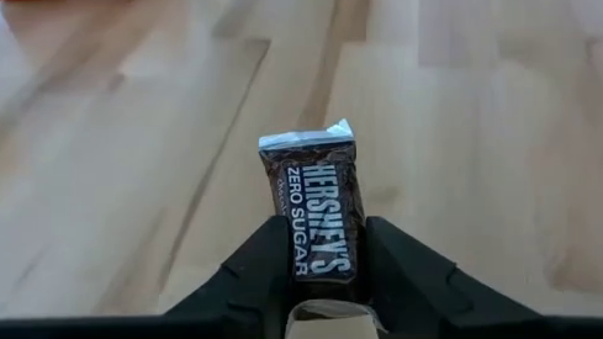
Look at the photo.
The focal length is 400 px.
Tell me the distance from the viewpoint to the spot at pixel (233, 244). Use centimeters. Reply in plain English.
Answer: The spot at pixel (233, 244) lies at roughly 15.2 cm from the camera.
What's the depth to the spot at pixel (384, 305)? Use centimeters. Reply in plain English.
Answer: Seen from the camera, the spot at pixel (384, 305) lies at a depth of 8.7 cm.
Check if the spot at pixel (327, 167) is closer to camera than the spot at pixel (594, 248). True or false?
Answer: True
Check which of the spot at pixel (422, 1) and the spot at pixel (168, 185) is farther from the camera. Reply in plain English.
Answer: Of the pair the spot at pixel (422, 1) and the spot at pixel (168, 185), the one farther out is the spot at pixel (422, 1).
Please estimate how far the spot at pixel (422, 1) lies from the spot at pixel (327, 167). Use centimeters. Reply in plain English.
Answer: The direct distance between the spot at pixel (422, 1) and the spot at pixel (327, 167) works out to 20.0 cm.
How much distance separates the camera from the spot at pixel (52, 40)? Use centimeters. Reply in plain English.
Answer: The spot at pixel (52, 40) sits 26.8 cm from the camera.
